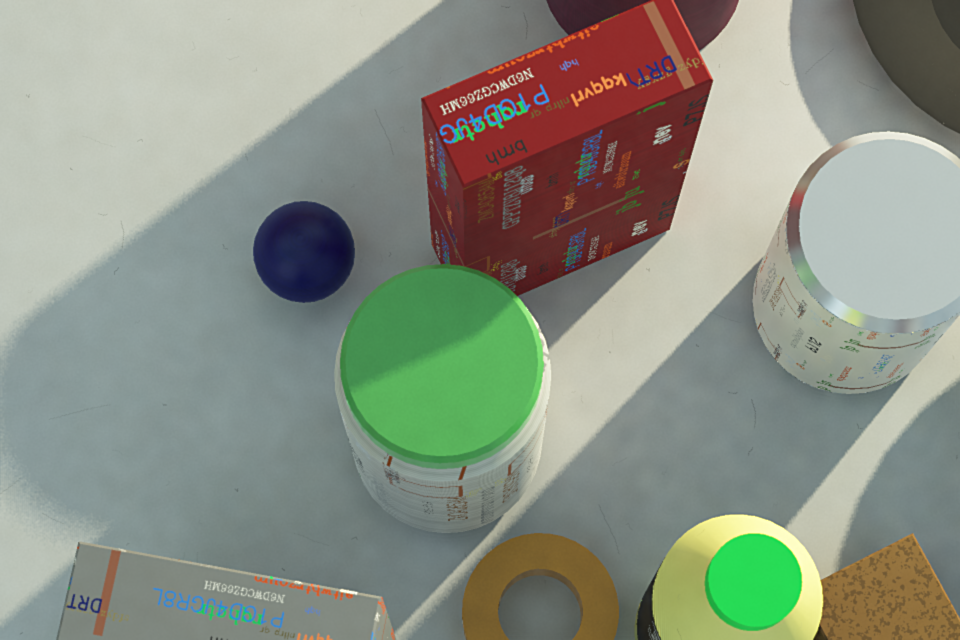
1. the bottle located at (733, 586) vs the ball located at (304, 251), which is further away
the ball
2. How far back from the lens is the jar located at (444, 396)?
756 millimeters
3. Which is nearer to the camera, would you say: the box located at (565, 148) or the point at (651, 222)?
the box located at (565, 148)
4. From the camera, how far is the point at (412, 285)?
765 millimeters
5. Which is at less depth: the point at (478, 490) or the point at (82, 177)?
the point at (478, 490)
6. What depth does the camera see the point at (627, 634) at?
879 millimeters
7. Depth to the point at (934, 25), please.
932 millimeters
8. Would the point at (899, 14) be more than 400 millimeters from the camera in this shot?
yes
